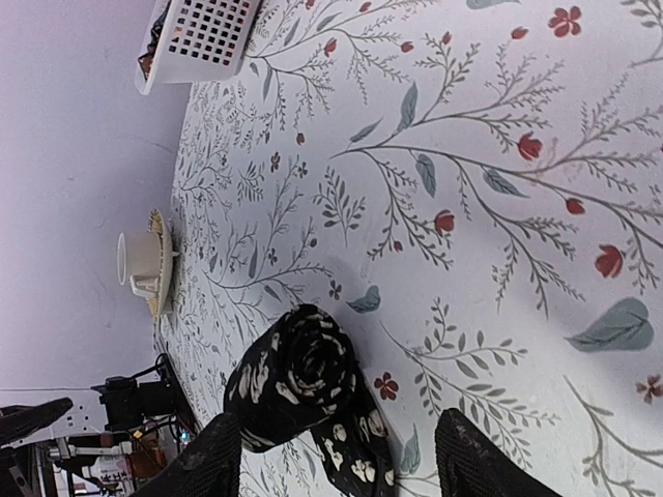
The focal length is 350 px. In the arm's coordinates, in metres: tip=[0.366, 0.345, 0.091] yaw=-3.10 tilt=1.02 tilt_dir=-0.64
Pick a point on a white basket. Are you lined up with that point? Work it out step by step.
White basket: pixel (203, 38)
Going straight down, the gripper lands at: (476, 374)
Gap right in the image ~ -0.228 m
Gap up in the image ~ 0.301 m
Image right, in the arm's axes = (cos(yaw), sin(yaw)) = (cos(-3.10), sin(-3.10)) = (-0.999, -0.042)
Image up, in the arm's axes = (-sin(yaw), cos(yaw)) = (0.042, -0.999)
Move = gap right * image right + gap up * image up = -0.228 * (-0.999, -0.042) + 0.301 * (0.042, -0.999) = (0.240, -0.291) m
New position = tip + move = (0.366, 0.345) + (0.240, -0.291) = (0.606, 0.054) m
Length of the move = sqrt(0.240**2 + (-0.291)**2) = 0.377 m
Lined up (within 0.02 m)? 0.377 >= 0.02, so no
